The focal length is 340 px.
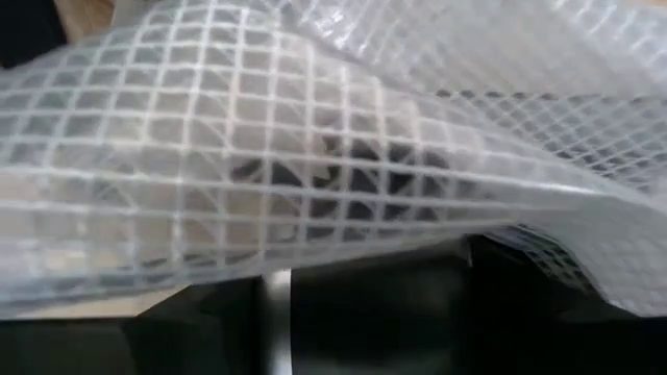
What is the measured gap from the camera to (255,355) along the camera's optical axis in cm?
7.6

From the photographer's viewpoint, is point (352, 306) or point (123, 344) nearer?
point (123, 344)

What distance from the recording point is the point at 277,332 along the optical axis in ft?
0.276

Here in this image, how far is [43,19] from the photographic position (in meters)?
0.086

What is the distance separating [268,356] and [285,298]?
0.014 meters

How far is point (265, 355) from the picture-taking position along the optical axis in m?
0.080

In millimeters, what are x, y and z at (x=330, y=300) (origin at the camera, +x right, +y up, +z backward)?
(0, -28, -84)

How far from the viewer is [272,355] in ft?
0.270

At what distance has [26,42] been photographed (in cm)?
8.6

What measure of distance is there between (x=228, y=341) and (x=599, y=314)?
6.4cm

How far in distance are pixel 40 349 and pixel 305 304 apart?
56mm

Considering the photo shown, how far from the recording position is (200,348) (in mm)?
48

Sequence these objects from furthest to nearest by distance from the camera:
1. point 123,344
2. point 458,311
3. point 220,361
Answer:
point 458,311
point 220,361
point 123,344

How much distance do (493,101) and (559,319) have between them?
0.185 ft

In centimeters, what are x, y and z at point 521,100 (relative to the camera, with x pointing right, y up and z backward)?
(5.1, 2.4, -9.0)

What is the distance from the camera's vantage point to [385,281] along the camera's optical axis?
0.085 meters

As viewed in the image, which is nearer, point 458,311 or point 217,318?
point 217,318

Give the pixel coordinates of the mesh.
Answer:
[314,156]
